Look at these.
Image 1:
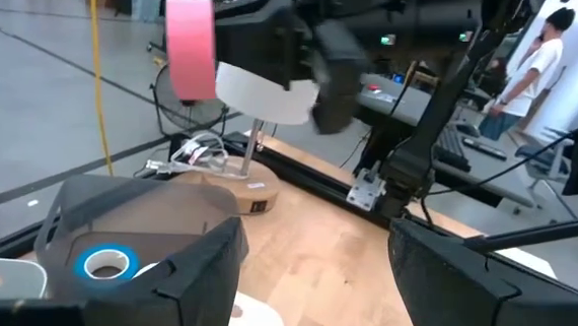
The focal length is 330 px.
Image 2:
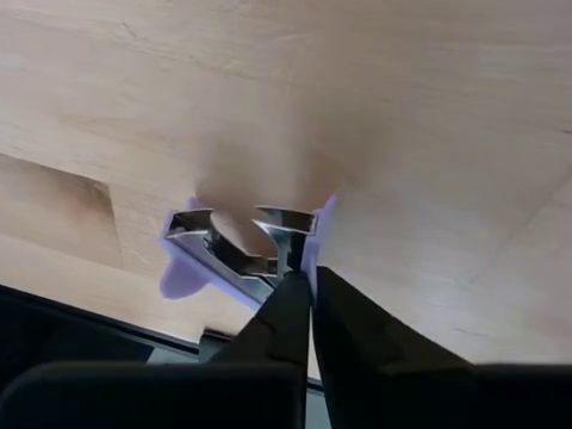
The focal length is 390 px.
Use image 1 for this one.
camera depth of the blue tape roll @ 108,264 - 0.354 metres
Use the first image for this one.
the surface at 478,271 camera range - 0.068 metres
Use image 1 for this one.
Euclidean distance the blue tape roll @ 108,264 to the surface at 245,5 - 0.307 metres
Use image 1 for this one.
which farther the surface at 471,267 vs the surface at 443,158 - The surface at 443,158
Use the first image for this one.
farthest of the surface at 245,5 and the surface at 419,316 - The surface at 245,5
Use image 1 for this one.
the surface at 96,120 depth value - 2.518 metres
